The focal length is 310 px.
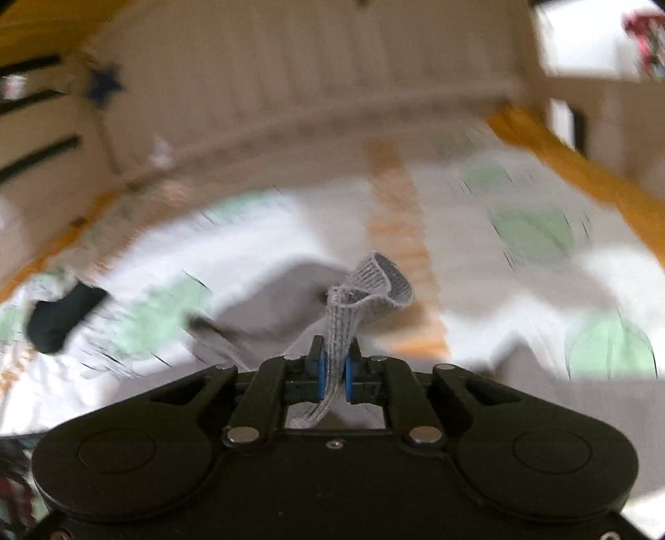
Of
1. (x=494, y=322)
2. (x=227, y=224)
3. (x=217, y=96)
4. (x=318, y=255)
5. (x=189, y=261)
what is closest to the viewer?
(x=494, y=322)

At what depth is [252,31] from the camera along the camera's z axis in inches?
33.80

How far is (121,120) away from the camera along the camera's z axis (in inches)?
42.26

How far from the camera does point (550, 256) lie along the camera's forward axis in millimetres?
347

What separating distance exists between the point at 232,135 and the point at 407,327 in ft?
3.492

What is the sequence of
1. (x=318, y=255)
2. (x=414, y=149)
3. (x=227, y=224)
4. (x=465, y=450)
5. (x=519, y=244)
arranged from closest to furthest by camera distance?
1. (x=465, y=450)
2. (x=519, y=244)
3. (x=318, y=255)
4. (x=227, y=224)
5. (x=414, y=149)

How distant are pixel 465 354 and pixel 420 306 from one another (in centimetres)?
9.0

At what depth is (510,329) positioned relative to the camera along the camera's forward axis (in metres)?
0.277

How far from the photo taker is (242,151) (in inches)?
44.30

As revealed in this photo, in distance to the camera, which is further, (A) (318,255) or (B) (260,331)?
(A) (318,255)

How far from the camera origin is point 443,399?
0.253ft

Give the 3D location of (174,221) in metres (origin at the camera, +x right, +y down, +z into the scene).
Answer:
(-0.546, -0.173, 0.932)

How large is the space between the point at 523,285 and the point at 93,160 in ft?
5.521

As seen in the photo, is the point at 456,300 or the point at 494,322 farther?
the point at 456,300

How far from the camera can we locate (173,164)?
115.1 centimetres

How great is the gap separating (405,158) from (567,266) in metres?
0.601

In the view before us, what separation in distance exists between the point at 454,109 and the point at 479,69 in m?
0.192

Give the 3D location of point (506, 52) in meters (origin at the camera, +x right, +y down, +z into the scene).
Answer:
(0.601, -0.785, 0.766)

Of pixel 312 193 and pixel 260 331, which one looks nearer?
pixel 260 331

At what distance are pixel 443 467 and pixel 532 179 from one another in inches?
25.50

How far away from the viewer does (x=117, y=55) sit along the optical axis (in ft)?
2.920

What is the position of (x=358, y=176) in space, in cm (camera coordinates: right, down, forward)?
(5.7, -25.5, 79.3)

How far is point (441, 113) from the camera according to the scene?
93.5 cm
